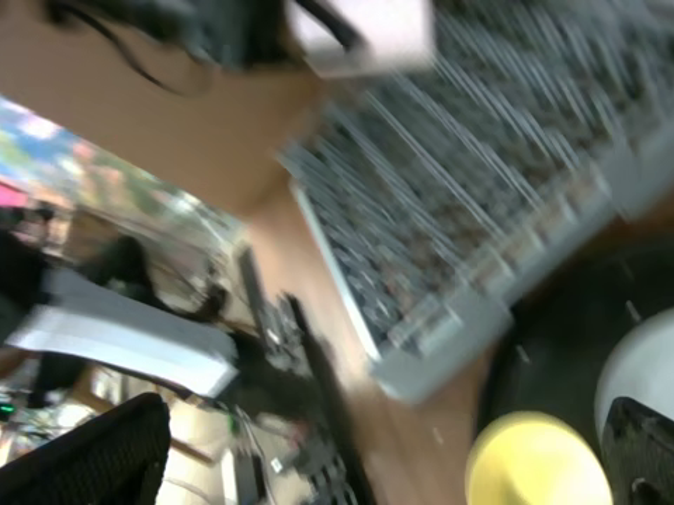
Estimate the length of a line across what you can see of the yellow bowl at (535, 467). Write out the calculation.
Real span ≈ 10.7 cm
Edge pixels: (469, 458), (596, 458)
Span in pixels = 596 - 469 = 127 px
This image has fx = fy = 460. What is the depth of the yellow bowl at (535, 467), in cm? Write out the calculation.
Distance from the camera = focal length · real span / span in pixels = 460 · 10.7 / 127 = 38.8 cm
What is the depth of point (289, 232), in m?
0.88
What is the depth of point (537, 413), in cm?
44.2
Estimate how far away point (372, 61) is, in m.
0.29
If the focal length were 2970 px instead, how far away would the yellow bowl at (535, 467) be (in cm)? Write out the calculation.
Distance from the camera = focal length · real span / span in pixels = 2970 · 10.7 / 127 = 250.2 cm
